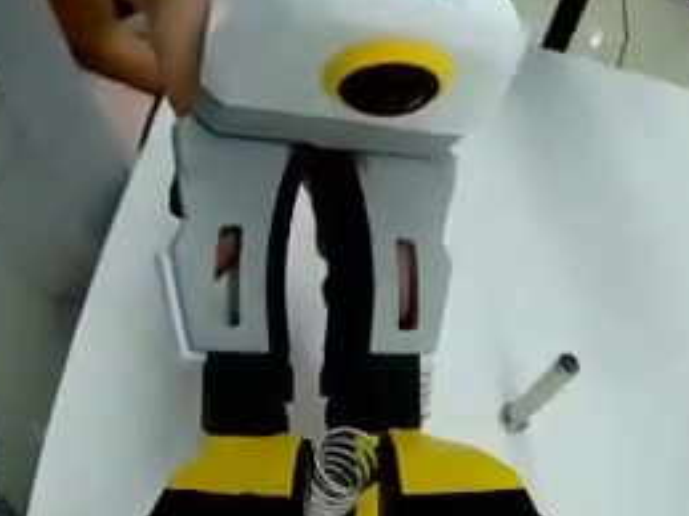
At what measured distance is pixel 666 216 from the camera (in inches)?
16.36

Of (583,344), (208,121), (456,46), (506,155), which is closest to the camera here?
(456,46)

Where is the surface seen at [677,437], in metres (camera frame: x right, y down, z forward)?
(0.194, 0.110, 0.278)

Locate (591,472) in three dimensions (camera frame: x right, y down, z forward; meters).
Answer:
(0.127, 0.113, 0.258)

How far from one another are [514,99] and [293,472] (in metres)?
0.455

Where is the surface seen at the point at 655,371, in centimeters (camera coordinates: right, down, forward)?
(19.2, 7.5, 30.8)

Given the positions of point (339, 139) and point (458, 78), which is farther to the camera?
point (339, 139)

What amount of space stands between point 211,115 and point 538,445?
226 mm

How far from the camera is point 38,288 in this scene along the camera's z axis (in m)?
0.258

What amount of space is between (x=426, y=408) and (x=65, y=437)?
17.0 centimetres

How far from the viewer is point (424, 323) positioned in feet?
0.533

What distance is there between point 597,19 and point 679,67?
1.852ft

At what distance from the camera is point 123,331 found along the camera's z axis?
0.858 ft

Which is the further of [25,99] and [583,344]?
[583,344]

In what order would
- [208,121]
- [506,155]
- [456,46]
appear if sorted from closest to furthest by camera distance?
[456,46]
[208,121]
[506,155]

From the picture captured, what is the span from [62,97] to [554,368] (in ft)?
0.934

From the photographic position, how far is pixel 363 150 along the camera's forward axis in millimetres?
155

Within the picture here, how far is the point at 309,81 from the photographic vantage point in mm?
118

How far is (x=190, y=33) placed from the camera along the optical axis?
0.532ft

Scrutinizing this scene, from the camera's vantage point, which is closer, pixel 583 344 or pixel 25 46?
pixel 25 46

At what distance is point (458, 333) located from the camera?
11.90 inches

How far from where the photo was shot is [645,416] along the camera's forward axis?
28.5cm

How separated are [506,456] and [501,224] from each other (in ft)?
0.537
